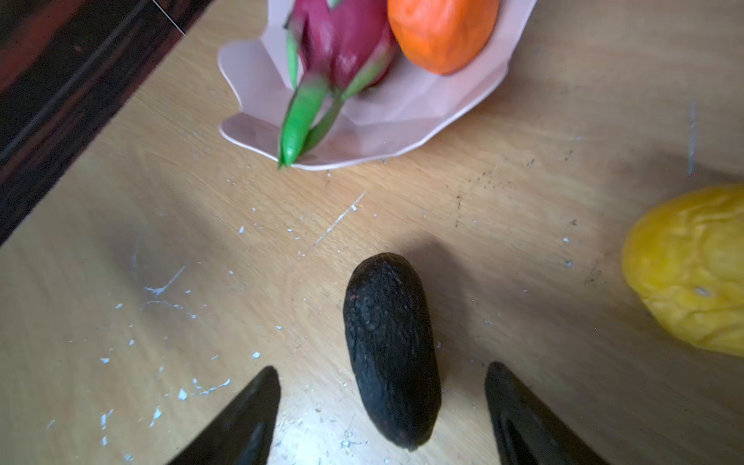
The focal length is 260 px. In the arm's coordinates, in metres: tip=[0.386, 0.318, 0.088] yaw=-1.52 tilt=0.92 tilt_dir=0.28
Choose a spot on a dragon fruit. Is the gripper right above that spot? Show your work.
Dragon fruit: at (339, 33)
Where the gripper would land: (395, 373)
Error right in the image ≈ -0.026 m
Error up in the image ≈ 0.196 m
Image right, in the arm's axes = (cos(yaw), sin(yaw)) = (cos(-1.52), sin(-1.52)) = (0.051, -0.999)
Image up, in the arm's axes = (-sin(yaw), cos(yaw)) = (0.999, 0.051)
Move = error right · image right + error up · image up = -0.026 · (0.051, -0.999) + 0.196 · (0.999, 0.051) = (0.194, 0.036) m
New position = tip + move = (0.386, 0.318) + (0.194, 0.036) = (0.580, 0.354) m
Length of the move = √(0.194² + 0.036²) = 0.197 m
Lined up (within 0.02 m)? 0.197 ≥ 0.02, so no
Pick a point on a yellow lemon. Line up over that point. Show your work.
Yellow lemon: at (675, 257)
Where the gripper would land: (395, 373)
Error right in the image ≈ 0.122 m
Error up in the image ≈ 0.044 m
Image right, in the arm's axes = (cos(yaw), sin(yaw)) = (cos(-1.52), sin(-1.52)) = (0.051, -0.999)
Image up, in the arm's axes = (-sin(yaw), cos(yaw)) = (0.999, 0.051)
Move = error right · image right + error up · image up = 0.122 · (0.051, -0.999) + 0.044 · (0.999, 0.051) = (0.050, -0.120) m
New position = tip + move = (0.386, 0.318) + (0.050, -0.120) = (0.436, 0.198) m
Length of the move = √(0.050² + (-0.120)²) = 0.130 m
Lined up already (within 0.02 m)? 0.130 ≥ 0.02, so no
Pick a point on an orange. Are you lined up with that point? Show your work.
Orange: at (443, 31)
Where the gripper would land: (395, 373)
Error right in the image ≈ 0.041 m
Error up in the image ≈ 0.175 m
Image right, in the arm's axes = (cos(yaw), sin(yaw)) = (cos(-1.52), sin(-1.52)) = (0.051, -0.999)
Image up, in the arm's axes = (-sin(yaw), cos(yaw)) = (0.999, 0.051)
Move = error right · image right + error up · image up = 0.041 · (0.051, -0.999) + 0.175 · (0.999, 0.051) = (0.177, -0.032) m
New position = tip + move = (0.386, 0.318) + (0.177, -0.032) = (0.563, 0.286) m
Length of the move = √(0.177² + (-0.032)²) = 0.180 m
Lined up (within 0.02 m)? 0.180 ≥ 0.02, so no
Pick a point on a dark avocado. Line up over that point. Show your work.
Dark avocado: at (386, 312)
Where the gripper would land: (395, 373)
Error right in the image ≈ -0.004 m
Error up in the image ≈ 0.027 m
Image right, in the arm's axes = (cos(yaw), sin(yaw)) = (cos(-1.52), sin(-1.52)) = (0.051, -0.999)
Image up, in the arm's axes = (-sin(yaw), cos(yaw)) = (0.999, 0.051)
Move = error right · image right + error up · image up = -0.004 · (0.051, -0.999) + 0.027 · (0.999, 0.051) = (0.027, 0.005) m
New position = tip + move = (0.386, 0.318) + (0.027, 0.005) = (0.413, 0.323) m
Length of the move = √(0.027² + 0.005²) = 0.027 m
Lined up already (within 0.02 m)? 0.027 ≥ 0.02, so no
